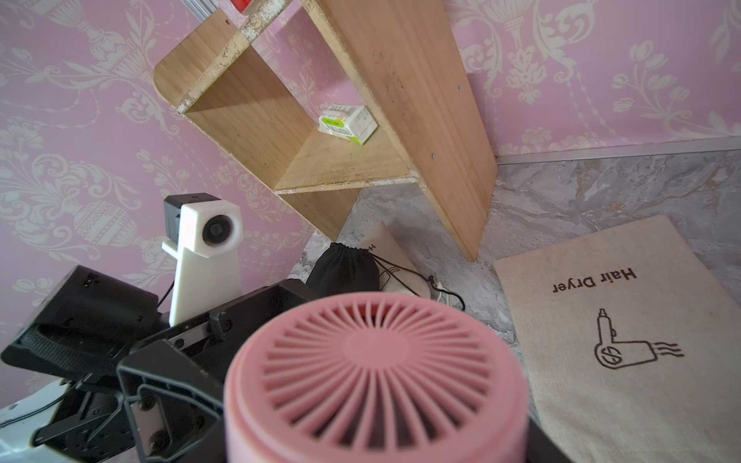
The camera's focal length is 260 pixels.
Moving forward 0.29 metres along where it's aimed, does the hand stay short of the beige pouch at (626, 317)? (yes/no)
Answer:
no
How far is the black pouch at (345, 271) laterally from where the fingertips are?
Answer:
0.044 metres left
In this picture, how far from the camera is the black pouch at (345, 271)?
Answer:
0.434 metres
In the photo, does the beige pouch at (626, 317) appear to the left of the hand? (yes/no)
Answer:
no
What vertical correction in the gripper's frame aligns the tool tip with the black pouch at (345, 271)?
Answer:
0.167 metres down
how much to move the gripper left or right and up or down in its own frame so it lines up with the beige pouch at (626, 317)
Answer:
0.301 metres right and 0.139 metres down
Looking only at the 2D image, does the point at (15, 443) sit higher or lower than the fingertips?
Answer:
lower
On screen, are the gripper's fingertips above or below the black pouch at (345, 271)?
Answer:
below
